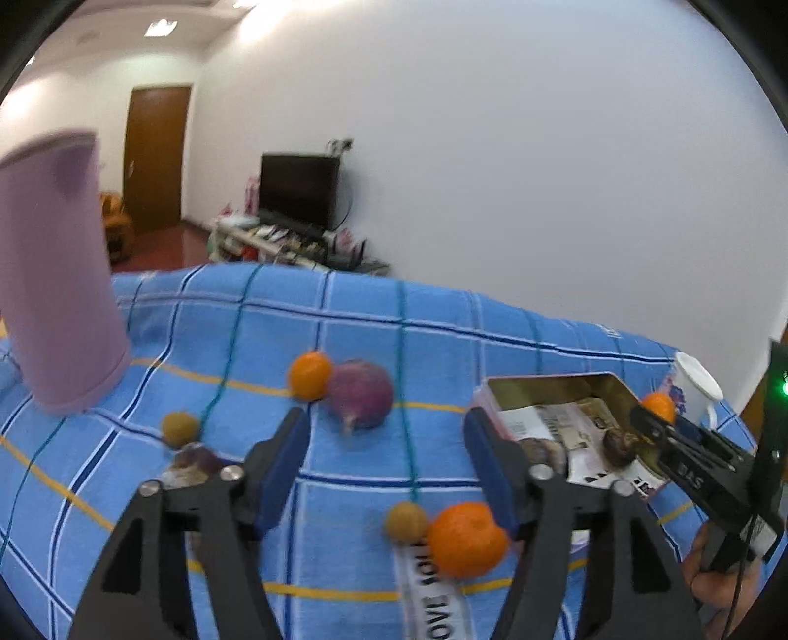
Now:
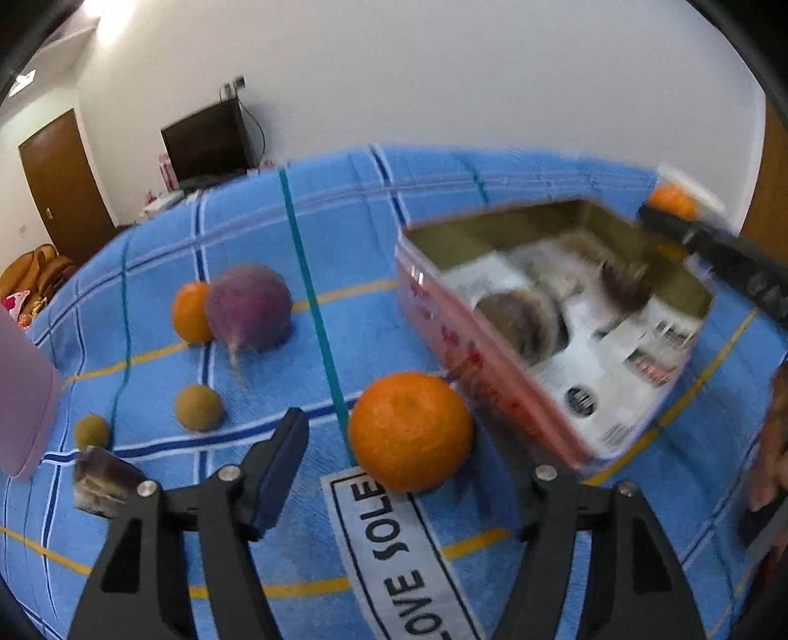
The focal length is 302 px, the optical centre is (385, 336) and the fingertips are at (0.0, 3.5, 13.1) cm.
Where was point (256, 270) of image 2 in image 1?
[377, 370]
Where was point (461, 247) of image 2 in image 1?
[514, 396]
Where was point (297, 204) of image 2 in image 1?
[408, 323]
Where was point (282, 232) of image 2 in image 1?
[390, 338]
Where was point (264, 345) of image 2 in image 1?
[367, 426]
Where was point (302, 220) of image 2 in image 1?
[408, 337]
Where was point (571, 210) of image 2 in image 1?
[598, 383]
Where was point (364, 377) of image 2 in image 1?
[429, 470]
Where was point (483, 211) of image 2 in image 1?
[536, 373]
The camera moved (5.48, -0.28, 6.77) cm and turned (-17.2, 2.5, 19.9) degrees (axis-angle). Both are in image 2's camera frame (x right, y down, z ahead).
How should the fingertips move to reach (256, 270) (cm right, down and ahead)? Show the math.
In image 1: (377, 370)
Lens distortion: too large to triangulate
Estimated depth ~ 15.1 cm
Right of the camera ~ -7.0 cm
Down from the camera ~ -3.6 cm
Offset = (right, down, depth) - fingertips = (-7.0, -3.6, 15.1) - (0.0, 3.5, 13.1) = (-7.0, -7.1, 2.0) cm
Between the fingers? no
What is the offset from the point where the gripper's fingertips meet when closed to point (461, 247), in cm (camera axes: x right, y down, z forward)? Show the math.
In image 1: (514, 396)
Lens distortion: too large to triangulate
Estimated depth ~ 19.0 cm
Right of the camera ~ 5.0 cm
Down from the camera ~ -5.9 cm
Offset = (right, down, depth) - fingertips = (5.0, -5.9, 19.0) - (0.0, 3.5, 13.1) = (5.0, -9.4, 5.9) cm
Between the fingers? no
